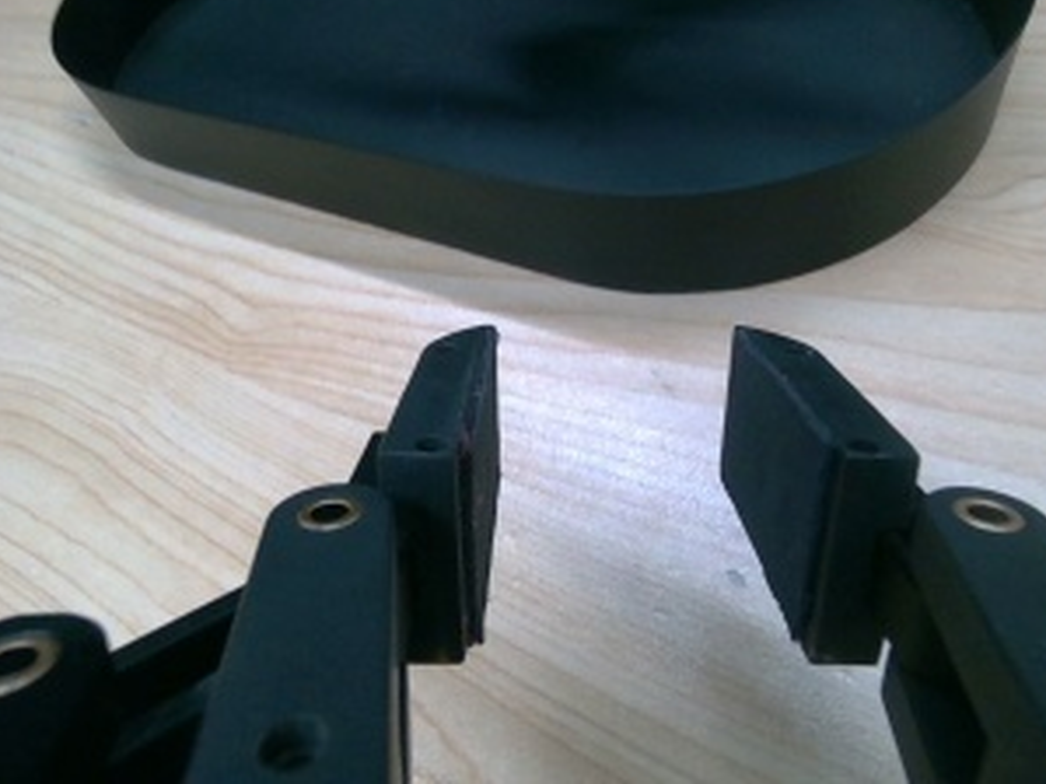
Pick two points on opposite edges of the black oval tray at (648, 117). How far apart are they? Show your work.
Physical size ≈ 23.5 cm
Opposite edges: (106, 117), (991, 117)
Size in pixels = 991 − 106 = 885 px
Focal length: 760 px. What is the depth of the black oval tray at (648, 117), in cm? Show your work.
Distance = focal length × physical size ÷ size in pixels = 760 × 23.5 ÷ 885 = 20.2 cm
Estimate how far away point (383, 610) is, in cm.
5.7
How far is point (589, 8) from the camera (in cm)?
23.7
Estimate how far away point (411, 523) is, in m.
0.073
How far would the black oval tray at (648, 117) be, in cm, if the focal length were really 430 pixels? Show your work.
Distance = focal length × physical size ÷ size in pixels = 430 × 23.5 ÷ 885 = 11.4 cm
